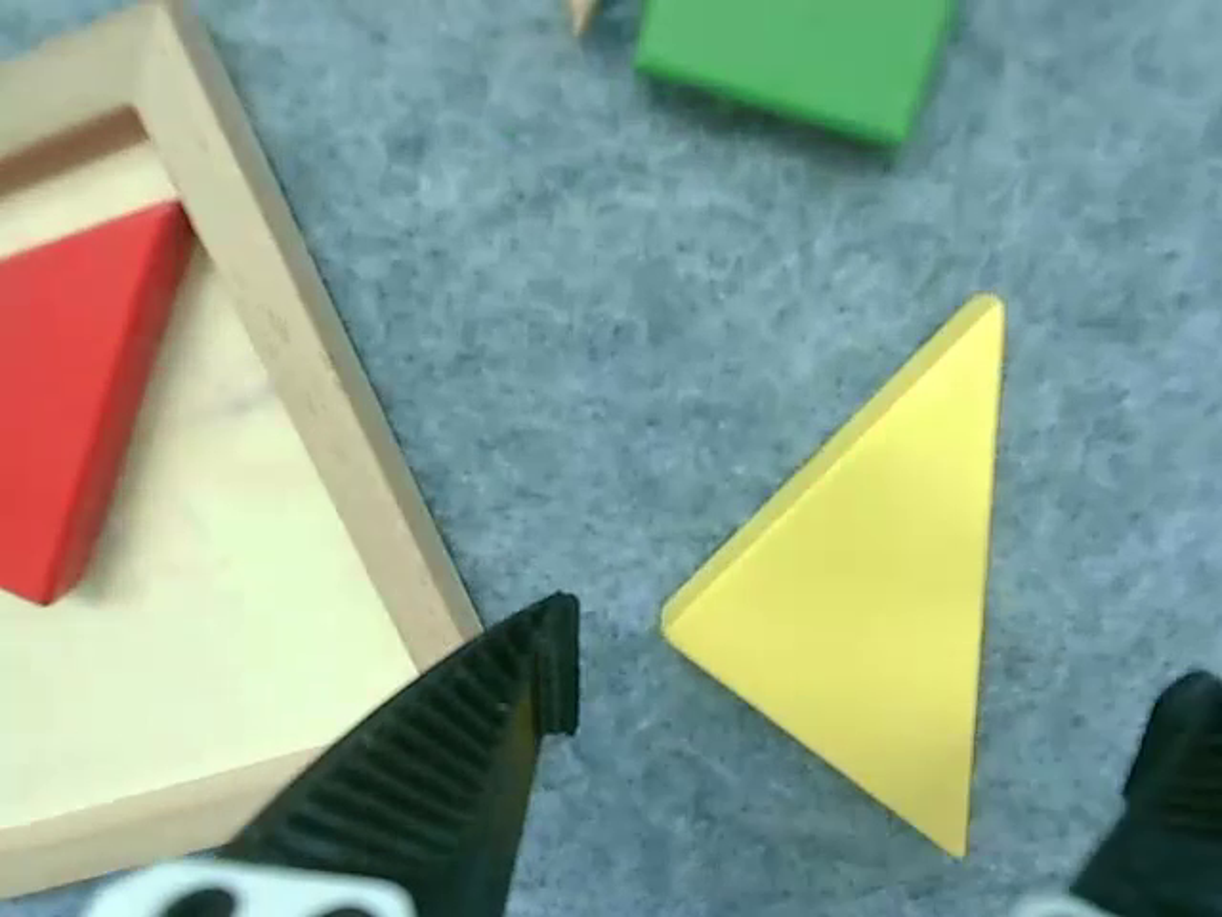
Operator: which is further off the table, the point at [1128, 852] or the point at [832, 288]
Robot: The point at [1128, 852] is higher.
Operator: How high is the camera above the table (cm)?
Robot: The camera is at 12.2 centimeters.
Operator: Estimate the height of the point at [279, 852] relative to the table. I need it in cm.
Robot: Its height is 6.4 centimeters.
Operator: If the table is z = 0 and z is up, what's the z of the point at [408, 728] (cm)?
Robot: Its height is 4.7 centimeters.
